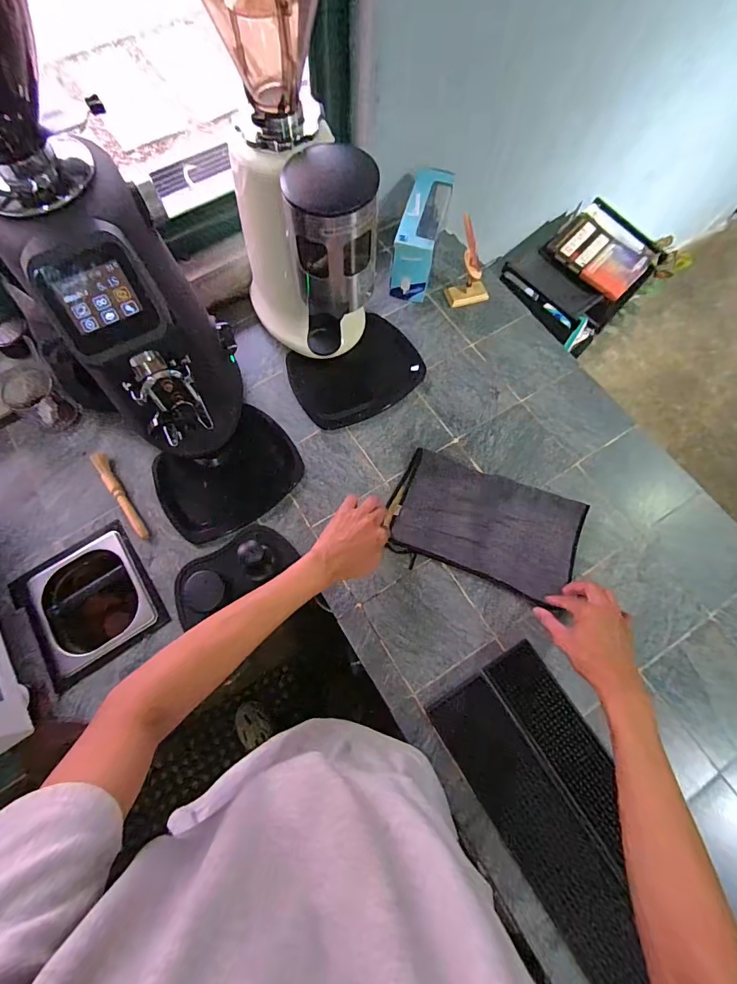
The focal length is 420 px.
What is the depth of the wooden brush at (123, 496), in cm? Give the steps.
Opposite edges: (95, 451), (145, 540)
Actual size across the line of sight: about 17.3 cm
Size in the image = sqrt((145 - 95)^2 + (540 - 451)^2) = 102 px
Depth = focal length * actual size / size in the image = 420 * 17.3 / 102 = 71.2 cm
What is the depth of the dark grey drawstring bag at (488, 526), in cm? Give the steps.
Opposite edges: (388, 500), (574, 566)
Actual size across the line of sight: about 32.4 cm
Size in the image = sqrt((574 - 388)^2 + (566 - 500)^2) = 197 px
Depth = focal length * actual size / size in the image = 420 * 32.4 / 197 = 69.1 cm
